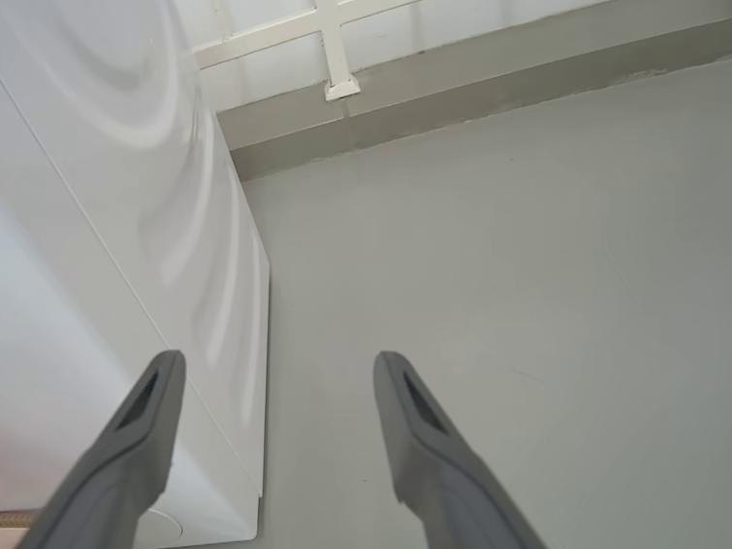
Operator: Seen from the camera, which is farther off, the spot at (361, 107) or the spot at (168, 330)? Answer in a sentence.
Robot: The more distant is the spot at (361, 107).
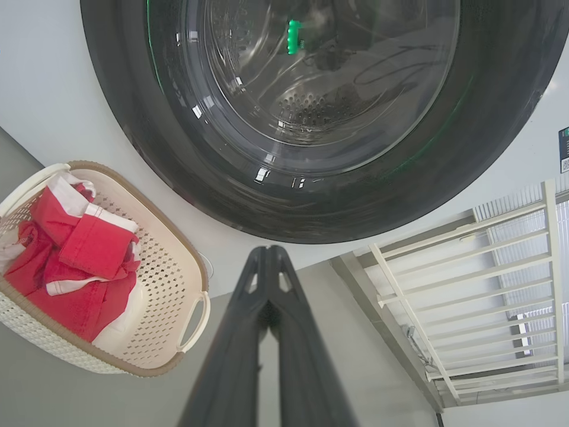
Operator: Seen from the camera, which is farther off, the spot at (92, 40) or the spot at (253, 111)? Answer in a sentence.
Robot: The more distant is the spot at (253, 111).
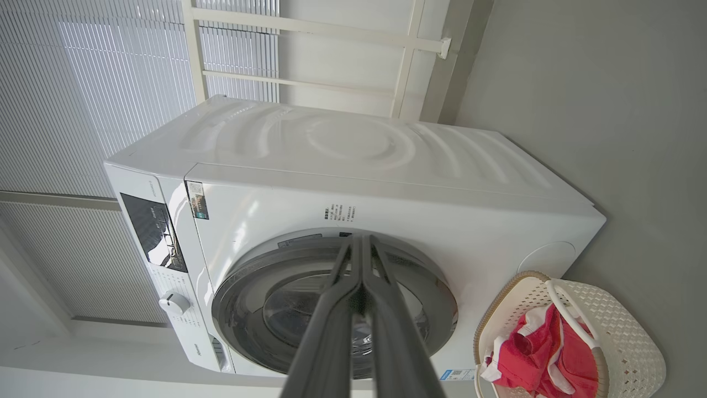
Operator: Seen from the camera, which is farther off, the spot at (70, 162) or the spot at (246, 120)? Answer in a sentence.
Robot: The more distant is the spot at (70, 162).
